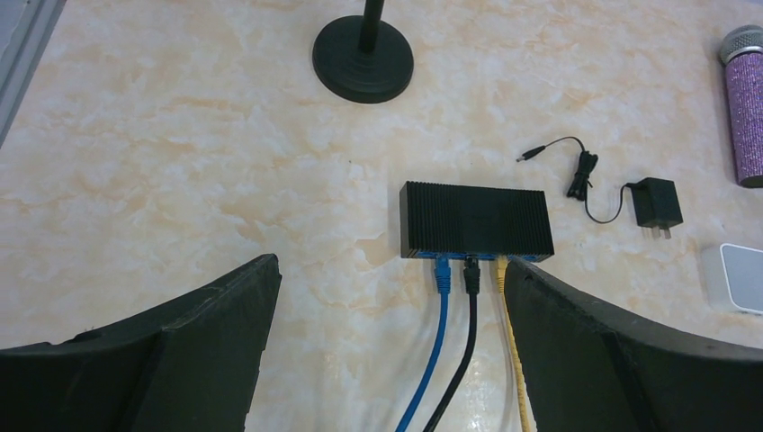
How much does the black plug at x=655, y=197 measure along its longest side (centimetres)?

approximately 5.9 centimeters

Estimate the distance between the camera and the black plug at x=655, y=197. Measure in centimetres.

approximately 40.6 centimeters

